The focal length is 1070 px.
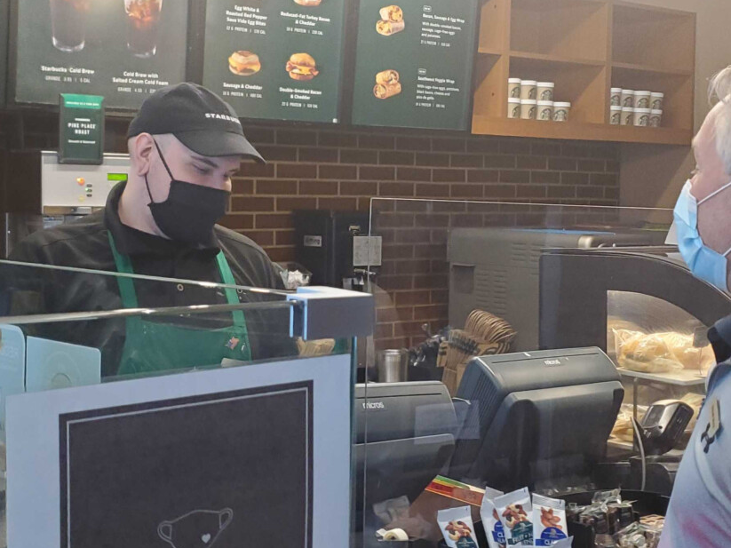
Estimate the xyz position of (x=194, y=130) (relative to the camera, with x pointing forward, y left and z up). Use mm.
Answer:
(2542, 405, 341)

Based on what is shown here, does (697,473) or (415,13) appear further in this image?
(415,13)

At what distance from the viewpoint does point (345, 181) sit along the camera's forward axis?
15.5ft

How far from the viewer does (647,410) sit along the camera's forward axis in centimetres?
214

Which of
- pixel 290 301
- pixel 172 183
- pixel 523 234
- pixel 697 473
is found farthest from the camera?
pixel 172 183

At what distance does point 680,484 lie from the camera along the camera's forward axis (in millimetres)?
1335

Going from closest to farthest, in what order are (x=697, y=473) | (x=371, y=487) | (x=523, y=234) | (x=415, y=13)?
(x=697, y=473) < (x=371, y=487) < (x=523, y=234) < (x=415, y=13)

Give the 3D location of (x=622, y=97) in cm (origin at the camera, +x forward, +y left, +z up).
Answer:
(518, -127, 87)

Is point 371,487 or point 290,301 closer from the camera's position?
point 290,301

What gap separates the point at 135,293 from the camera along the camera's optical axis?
825 mm

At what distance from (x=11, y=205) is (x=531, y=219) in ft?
7.53

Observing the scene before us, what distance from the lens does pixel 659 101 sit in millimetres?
5366

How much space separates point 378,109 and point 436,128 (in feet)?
0.91

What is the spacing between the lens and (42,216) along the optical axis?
3.51 m

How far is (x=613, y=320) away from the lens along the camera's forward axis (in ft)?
6.89

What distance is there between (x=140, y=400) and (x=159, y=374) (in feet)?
0.07

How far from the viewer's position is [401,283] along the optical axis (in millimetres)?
1805

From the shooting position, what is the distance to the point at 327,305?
31.2 inches

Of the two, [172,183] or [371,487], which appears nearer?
[371,487]

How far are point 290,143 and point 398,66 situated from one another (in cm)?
57

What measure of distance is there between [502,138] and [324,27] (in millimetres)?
1396

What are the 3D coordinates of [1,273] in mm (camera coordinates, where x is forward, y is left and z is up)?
(1100, 367, 1)

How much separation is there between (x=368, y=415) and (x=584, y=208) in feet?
2.24
